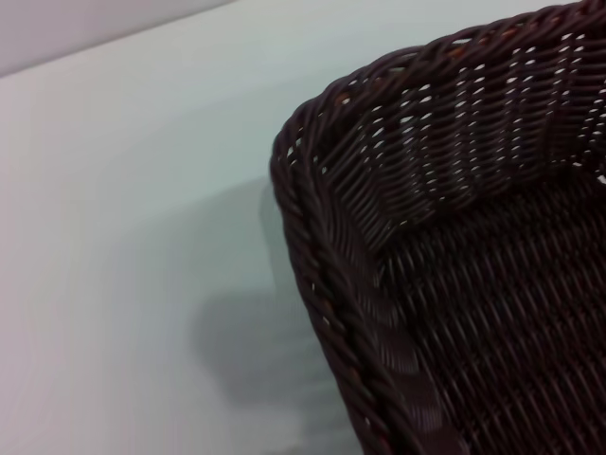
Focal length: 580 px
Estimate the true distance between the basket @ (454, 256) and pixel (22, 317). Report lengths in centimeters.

The distance of the basket @ (454, 256) from pixel (22, 317) is about 24.7 cm.

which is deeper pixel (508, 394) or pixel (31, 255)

Of the two, pixel (508, 394) and pixel (31, 255), the farther is pixel (31, 255).

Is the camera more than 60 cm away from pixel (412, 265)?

No.

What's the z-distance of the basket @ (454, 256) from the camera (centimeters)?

Measured from the camera, the basket @ (454, 256) is 32.6 cm away.

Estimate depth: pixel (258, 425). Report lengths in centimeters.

From the lens, pixel (258, 425) is about 29.8 cm away.

